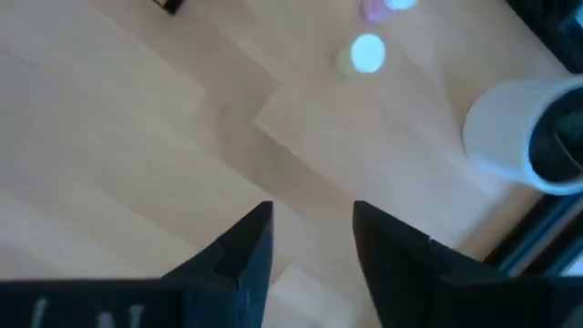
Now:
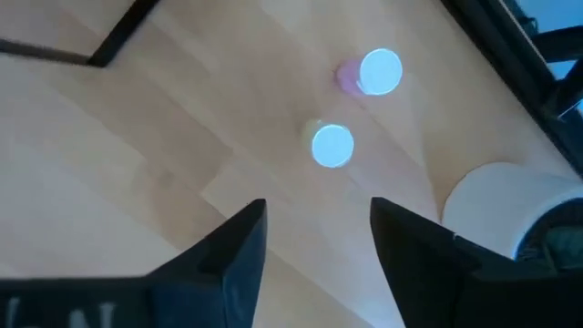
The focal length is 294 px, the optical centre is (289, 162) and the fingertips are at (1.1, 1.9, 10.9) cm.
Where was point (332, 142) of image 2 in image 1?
[367, 49]
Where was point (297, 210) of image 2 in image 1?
[335, 130]
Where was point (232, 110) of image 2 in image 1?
[276, 45]
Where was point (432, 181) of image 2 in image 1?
[450, 102]
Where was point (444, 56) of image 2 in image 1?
out of view
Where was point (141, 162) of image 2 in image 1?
[204, 98]
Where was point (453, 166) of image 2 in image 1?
[468, 85]
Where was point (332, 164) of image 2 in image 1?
[367, 69]
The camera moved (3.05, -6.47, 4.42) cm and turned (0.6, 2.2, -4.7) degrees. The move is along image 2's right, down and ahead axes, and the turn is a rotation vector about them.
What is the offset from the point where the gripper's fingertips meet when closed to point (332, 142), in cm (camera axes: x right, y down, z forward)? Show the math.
In image 1: (367, 49)
Lens distortion: small
With the camera's turn undone = (367, 49) rotated by (-0.6, -2.2, 4.7) degrees = (363, 60)
Disparity in y = 60 - 142 = -82 px
Pixels from centre = 60 - 162 = -102 px
Depth = (focal length * move down - pixels from centre * move ahead) / disparity = (294 * (-6.47) - (-102) * 4.42) / (-82) = (-1902.18 - (-450.84)) / (-82) = -1451.34 / (-82) = 17.7 cm
Right of the camera = (x - centre x) * depth / focal length = (332 - 289) * 17.7 / 294 = 2.6 cm
Down from the camera = (y - centre y) * depth / focal length = (142 - 162) * 17.7 / 294 = -1.2 cm
From the fingertips = (right, down, depth) - fingertips = (2.6, -1.2, 17.7) - (1.1, 1.9, 10.9) = (1.5, -3.1, 6.8) cm
Would closing now pinch that exact spot? no
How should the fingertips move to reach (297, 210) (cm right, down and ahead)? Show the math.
In image 1: (335, 130)
Lens distortion: small
With the camera's turn undone = (335, 130) rotated by (-0.6, -2.2, 4.7) degrees = (326, 137)
Disparity in y = 137 - 210 = -73 px
Pixels from centre = 137 - 162 = -25 px
Depth = (focal length * move down - pixels from centre * move ahead) / disparity = (294 * (-6.47) - (-25) * 4.42) / (-73) = (-1902.18 - (-110.5)) / (-73) = -1791.68 / (-73) = 24.5 cm
Right of the camera = (x - centre x) * depth / focal length = (297 - 289) * 24.5 / 294 = 0.7 cm
Down from the camera = (y - centre y) * depth / focal length = (210 - 162) * 24.5 / 294 = 4.0 cm
From the fingertips = (right, down, depth) - fingertips = (0.7, 4.0, 24.5) - (1.1, 1.9, 10.9) = (-0.4, 2.1, 13.6) cm
Would closing now pinch that exact spot? no
